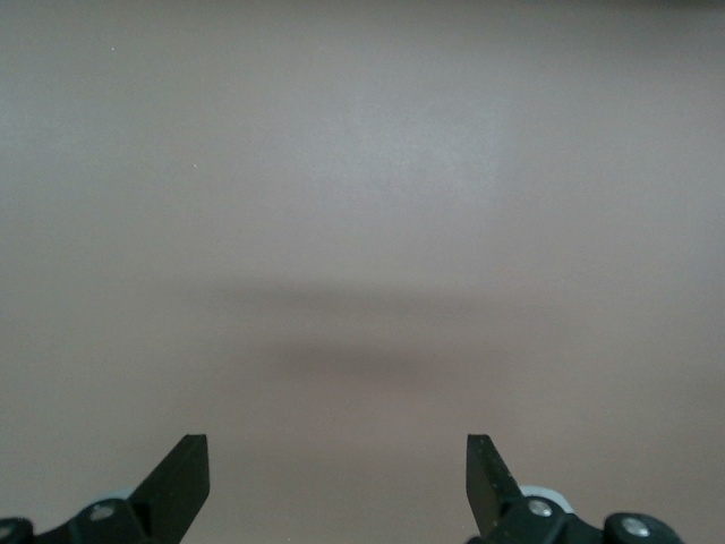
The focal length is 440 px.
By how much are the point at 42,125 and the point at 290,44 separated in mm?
333

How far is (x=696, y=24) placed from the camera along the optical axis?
1.678 ft

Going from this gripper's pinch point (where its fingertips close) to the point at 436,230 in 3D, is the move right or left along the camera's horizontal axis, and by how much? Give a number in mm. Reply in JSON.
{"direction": "right", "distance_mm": 100}

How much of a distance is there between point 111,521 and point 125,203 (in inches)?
21.70

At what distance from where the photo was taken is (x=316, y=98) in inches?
21.23

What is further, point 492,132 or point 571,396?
point 571,396

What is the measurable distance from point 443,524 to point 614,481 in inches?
9.60

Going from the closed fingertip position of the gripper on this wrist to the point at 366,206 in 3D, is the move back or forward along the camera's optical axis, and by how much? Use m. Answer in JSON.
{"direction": "forward", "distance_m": 0.393}

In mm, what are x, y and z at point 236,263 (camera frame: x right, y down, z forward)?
(-170, -18, 574)

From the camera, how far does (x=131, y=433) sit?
0.611 meters

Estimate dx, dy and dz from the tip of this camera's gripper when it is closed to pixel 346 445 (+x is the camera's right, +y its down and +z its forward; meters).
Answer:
(-0.017, 0.171, 0.441)

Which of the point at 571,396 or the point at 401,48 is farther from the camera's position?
the point at 571,396

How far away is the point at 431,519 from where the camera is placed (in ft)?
2.026

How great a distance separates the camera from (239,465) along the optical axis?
613mm

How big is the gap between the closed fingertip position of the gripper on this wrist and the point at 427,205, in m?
0.428

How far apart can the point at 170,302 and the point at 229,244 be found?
113 mm

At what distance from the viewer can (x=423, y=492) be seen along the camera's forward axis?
61.2 cm

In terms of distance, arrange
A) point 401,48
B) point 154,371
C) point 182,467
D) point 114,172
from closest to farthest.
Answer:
1. point 182,467
2. point 401,48
3. point 114,172
4. point 154,371

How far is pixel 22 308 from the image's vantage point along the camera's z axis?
1.932ft

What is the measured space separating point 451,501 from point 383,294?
31.1 centimetres

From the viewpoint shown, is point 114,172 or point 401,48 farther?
point 114,172

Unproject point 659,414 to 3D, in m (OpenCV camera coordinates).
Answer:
(0.395, 0.185, 0.585)

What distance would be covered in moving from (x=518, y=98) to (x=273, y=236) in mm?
348

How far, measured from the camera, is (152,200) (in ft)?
1.852

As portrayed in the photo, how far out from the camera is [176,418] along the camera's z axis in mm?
606

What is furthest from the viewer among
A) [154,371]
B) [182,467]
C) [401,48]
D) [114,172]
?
[154,371]

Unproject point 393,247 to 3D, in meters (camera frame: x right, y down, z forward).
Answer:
(0.035, -0.037, 0.563)
